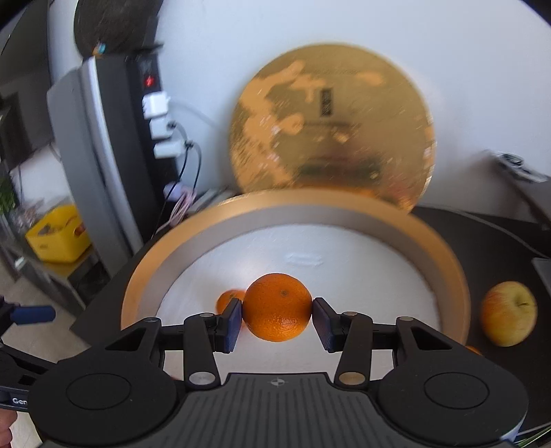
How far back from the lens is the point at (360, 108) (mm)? 354mm.
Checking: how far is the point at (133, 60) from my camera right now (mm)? 366mm.
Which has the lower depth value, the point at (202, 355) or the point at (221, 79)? The point at (202, 355).
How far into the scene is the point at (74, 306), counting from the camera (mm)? 823mm.
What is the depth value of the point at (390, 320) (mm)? 257mm.
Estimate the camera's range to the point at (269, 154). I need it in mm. 428mm.
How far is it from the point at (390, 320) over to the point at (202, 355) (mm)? 245mm.
